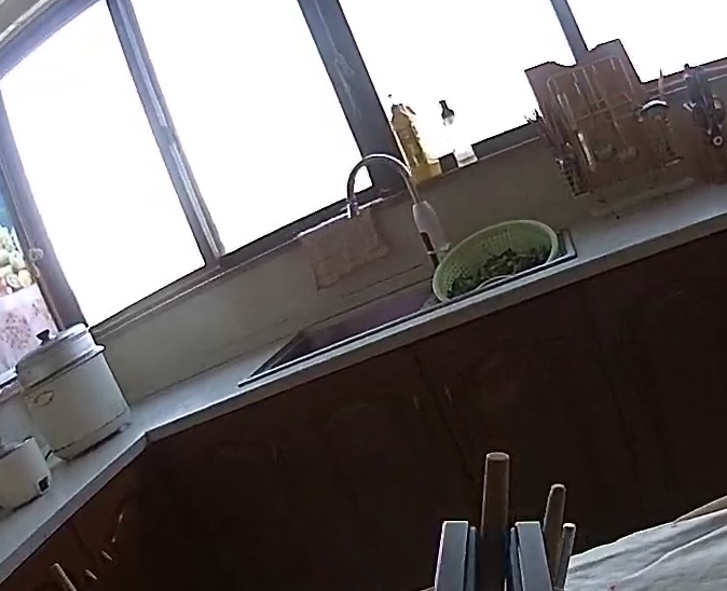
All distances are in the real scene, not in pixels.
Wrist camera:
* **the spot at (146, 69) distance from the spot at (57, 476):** 5 ft
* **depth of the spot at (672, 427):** 4 ft
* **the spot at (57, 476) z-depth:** 5 ft
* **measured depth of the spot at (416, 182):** 6 ft
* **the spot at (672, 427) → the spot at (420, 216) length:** 3 ft
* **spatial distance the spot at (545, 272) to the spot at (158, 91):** 5 ft
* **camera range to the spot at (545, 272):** 4 ft
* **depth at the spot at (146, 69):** 7 ft
